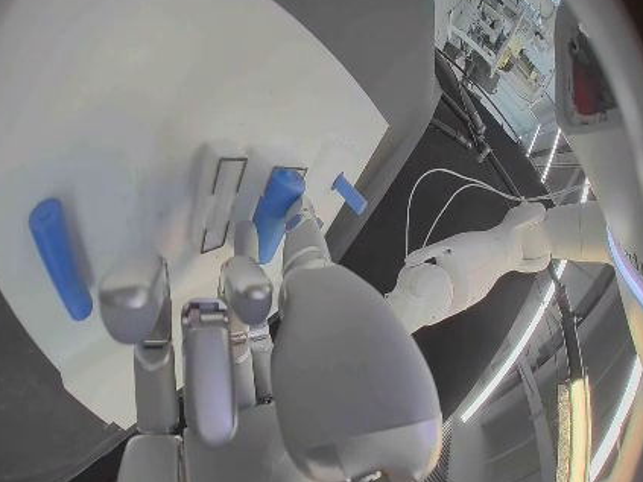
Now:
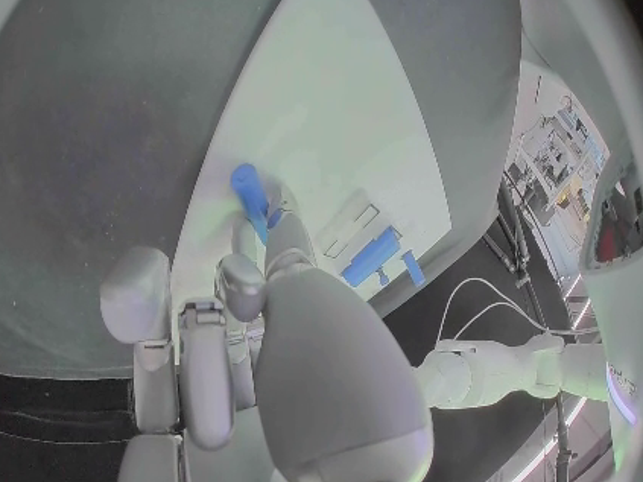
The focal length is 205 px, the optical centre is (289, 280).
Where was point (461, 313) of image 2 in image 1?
[425, 213]
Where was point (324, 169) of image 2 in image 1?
[120, 164]
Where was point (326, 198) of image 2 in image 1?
[155, 192]
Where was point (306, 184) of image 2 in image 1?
[110, 200]
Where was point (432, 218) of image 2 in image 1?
[355, 126]
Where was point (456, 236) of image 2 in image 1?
[398, 133]
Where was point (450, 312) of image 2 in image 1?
[413, 216]
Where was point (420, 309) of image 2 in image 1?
[382, 223]
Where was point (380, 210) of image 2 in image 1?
[249, 156]
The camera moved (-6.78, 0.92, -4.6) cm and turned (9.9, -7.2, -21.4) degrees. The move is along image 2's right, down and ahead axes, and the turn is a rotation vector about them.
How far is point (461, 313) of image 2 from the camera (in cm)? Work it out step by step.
Same point in image 1: (425, 213)
Lens distortion: too large to triangulate
Depth ≈ 58.1 cm
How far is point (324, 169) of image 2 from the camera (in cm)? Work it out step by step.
Same point in image 1: (120, 164)
Lens distortion: too large to triangulate
Depth ≈ 12.4 cm
